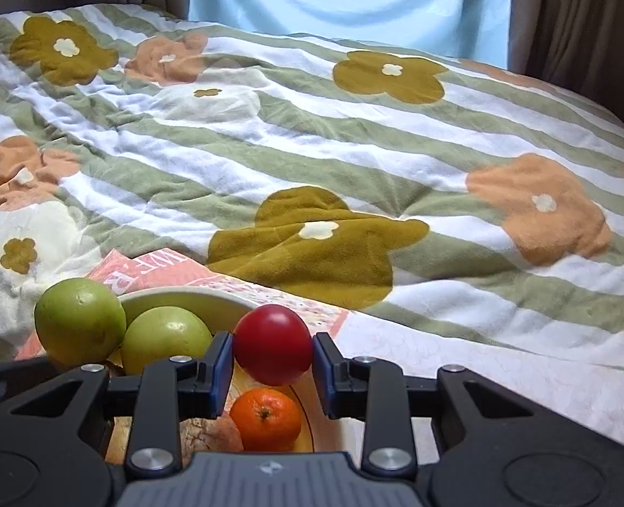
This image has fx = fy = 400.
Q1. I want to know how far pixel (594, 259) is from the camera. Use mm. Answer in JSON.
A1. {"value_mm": 567}

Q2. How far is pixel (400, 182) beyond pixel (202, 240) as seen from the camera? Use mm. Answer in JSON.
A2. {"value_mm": 90}

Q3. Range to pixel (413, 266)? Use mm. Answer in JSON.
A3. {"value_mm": 536}

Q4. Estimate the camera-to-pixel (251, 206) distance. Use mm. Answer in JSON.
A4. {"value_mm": 629}

